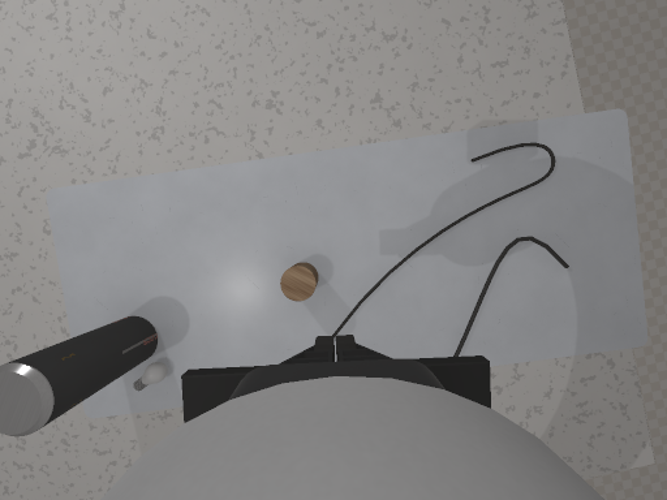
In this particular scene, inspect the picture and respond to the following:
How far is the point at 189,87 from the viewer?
1.081 feet

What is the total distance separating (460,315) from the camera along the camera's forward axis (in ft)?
1.109

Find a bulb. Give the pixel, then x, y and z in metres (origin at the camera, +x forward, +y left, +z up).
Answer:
(151, 375), at (0.321, 0.194, -0.134)

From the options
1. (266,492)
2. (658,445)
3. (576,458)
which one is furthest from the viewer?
(658,445)

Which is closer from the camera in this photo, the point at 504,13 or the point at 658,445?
the point at 504,13

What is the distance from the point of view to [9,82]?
33.0 centimetres

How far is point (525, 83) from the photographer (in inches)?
12.86

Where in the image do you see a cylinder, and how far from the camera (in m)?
[300, 281], 0.293 m

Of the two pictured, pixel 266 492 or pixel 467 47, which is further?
pixel 467 47

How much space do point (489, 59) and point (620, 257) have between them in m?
0.262

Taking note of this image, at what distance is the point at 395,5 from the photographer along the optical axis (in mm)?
324

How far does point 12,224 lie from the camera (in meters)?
0.337

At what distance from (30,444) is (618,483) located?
1.960 meters

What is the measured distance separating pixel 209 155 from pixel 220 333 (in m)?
0.200

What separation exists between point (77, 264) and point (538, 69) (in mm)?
553

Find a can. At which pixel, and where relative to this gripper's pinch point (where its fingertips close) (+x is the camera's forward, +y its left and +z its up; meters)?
(69, 373), offset (0.072, 0.201, -0.045)

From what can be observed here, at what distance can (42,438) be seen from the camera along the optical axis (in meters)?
0.348

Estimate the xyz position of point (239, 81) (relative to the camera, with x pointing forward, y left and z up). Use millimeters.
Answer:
(329, 103, 184)

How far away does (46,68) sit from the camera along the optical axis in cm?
33.0

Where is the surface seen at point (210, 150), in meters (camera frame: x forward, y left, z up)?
(0.332, 0.136, 0.110)
